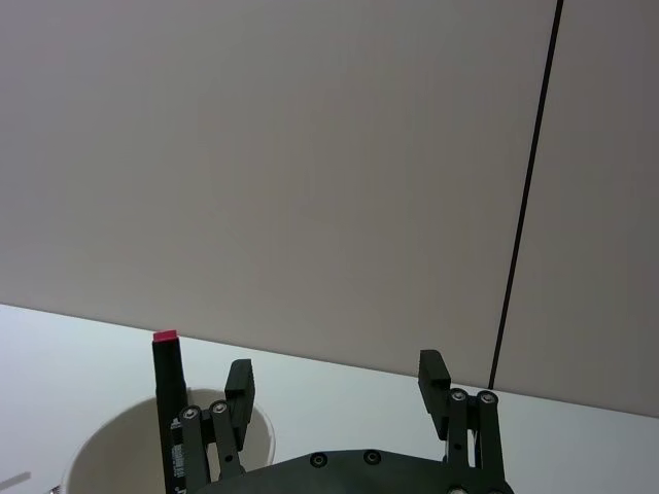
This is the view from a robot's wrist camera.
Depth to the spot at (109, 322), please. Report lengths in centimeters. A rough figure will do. 52
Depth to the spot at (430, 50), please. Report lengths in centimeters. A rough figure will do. 30
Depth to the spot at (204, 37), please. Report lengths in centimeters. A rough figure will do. 35
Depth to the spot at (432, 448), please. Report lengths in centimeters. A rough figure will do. 33
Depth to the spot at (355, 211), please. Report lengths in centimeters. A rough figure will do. 37
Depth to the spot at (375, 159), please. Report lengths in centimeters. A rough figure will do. 35
